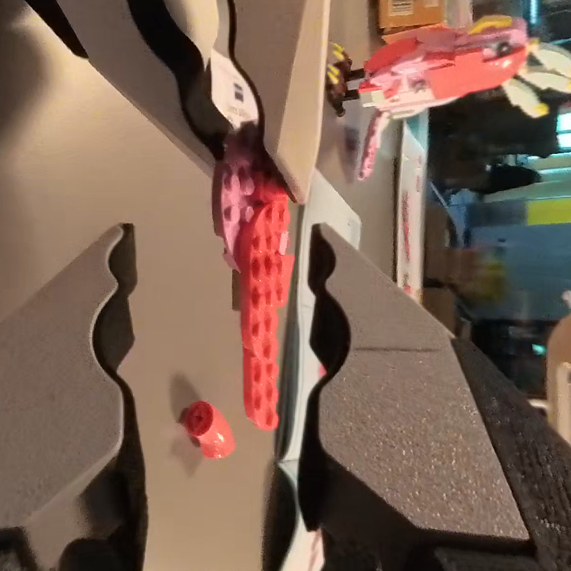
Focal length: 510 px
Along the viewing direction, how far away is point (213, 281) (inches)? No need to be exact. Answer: 10 in.
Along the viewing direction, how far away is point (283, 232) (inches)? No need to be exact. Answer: 6 in.
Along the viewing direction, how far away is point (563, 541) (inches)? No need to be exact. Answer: 3 in.
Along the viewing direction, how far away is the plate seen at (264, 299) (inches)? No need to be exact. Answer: 6 in.
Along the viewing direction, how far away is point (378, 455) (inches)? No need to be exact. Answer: 3 in.
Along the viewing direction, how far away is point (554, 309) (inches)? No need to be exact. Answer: 190 in.
